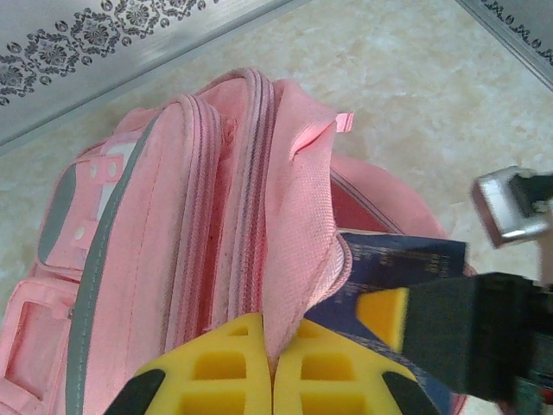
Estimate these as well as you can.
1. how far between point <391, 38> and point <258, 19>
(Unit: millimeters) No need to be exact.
The straight-line distance between point <391, 38> and point <258, 19> is 208 mm.
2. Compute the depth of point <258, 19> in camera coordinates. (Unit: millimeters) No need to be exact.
From the lens, point <258, 19> is about 532 mm away.
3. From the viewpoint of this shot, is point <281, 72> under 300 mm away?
no
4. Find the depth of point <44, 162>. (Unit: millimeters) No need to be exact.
From the lens, point <44, 162> is about 460 mm away.
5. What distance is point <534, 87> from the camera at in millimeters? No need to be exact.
Relative to the camera, point <534, 87> sits at a depth of 478 mm.
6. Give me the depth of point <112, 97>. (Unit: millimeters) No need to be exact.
Point <112, 97> sits 496 mm from the camera.
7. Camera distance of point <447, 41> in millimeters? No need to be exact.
From the lens, point <447, 41> is about 507 mm away.
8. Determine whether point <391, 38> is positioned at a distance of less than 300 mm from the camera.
no
